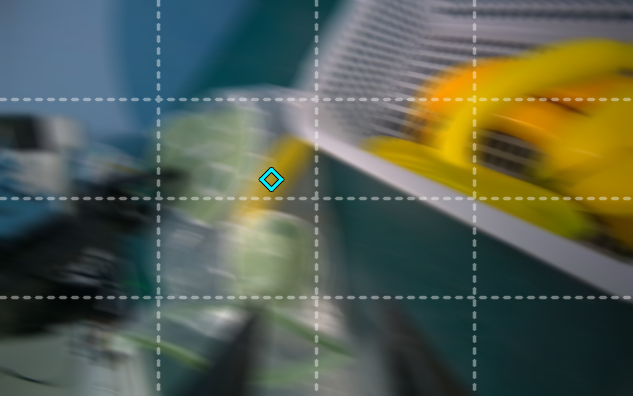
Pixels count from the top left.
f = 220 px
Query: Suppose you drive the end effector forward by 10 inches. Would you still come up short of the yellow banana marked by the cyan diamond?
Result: no
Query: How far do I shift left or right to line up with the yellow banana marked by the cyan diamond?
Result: The horizontal offset in the image from the tool tip to the yellow banana marked by the cyan diamond is 2.0 inches to the left.
